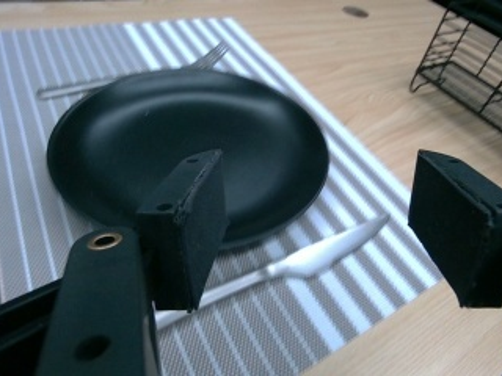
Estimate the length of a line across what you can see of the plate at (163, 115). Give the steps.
Physical size ≈ 20.6 cm
Edge pixels: (55, 127), (324, 180)
Size in pixels = √((324 − 55)² + (180 − 127)²) = 274 px
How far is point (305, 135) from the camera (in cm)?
31.8
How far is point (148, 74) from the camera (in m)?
0.320
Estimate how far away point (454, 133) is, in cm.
40.0
